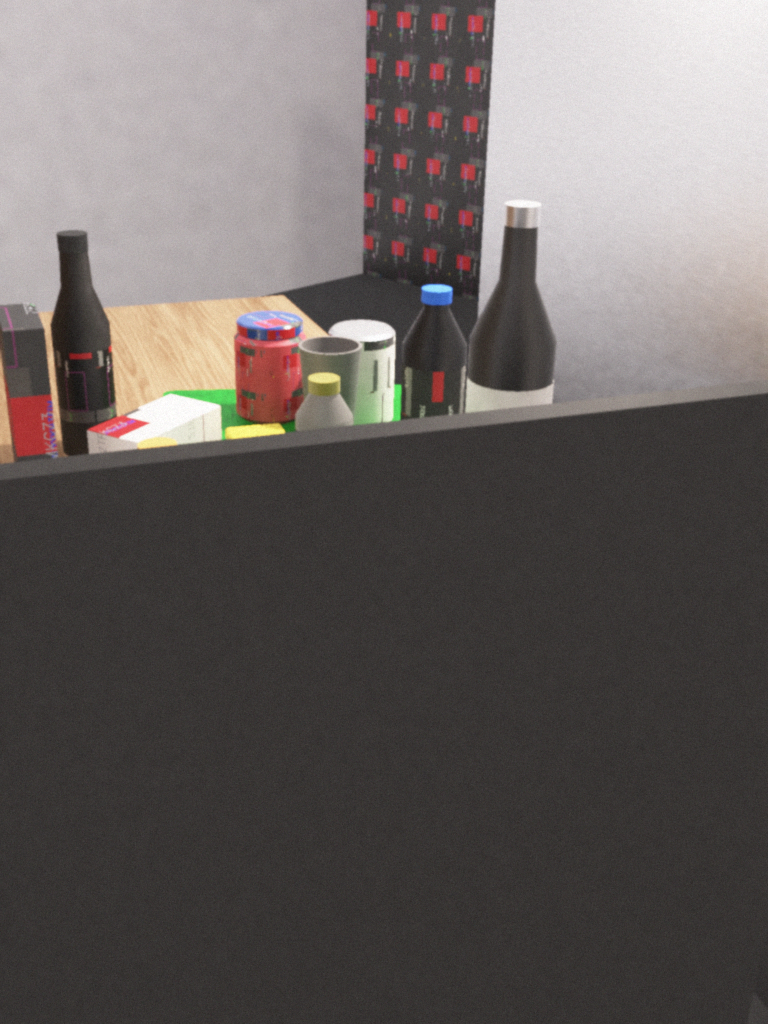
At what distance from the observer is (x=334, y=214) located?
480.2 centimetres

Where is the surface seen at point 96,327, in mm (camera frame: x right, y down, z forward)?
(-293, -188, 1179)

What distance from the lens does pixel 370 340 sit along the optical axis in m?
1.273

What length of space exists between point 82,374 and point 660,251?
2.447 ft

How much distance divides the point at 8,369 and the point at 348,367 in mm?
349

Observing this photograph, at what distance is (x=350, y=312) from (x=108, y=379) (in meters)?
3.301

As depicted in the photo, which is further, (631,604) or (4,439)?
(4,439)

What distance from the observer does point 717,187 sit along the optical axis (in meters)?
1.351

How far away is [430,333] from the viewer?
115.0 cm

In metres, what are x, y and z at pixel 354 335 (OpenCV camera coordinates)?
(-0.032, -0.194, 1.276)

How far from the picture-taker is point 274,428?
120.9 centimetres

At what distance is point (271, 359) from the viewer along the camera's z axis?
129.0cm

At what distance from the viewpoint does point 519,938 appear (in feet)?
2.532

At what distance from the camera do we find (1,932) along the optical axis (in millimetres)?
623

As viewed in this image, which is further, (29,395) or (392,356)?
(392,356)

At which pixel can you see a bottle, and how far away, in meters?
[80, 347], 1.178 meters

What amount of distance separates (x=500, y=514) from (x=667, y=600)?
137mm

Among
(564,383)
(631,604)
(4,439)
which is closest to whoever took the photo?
(631,604)
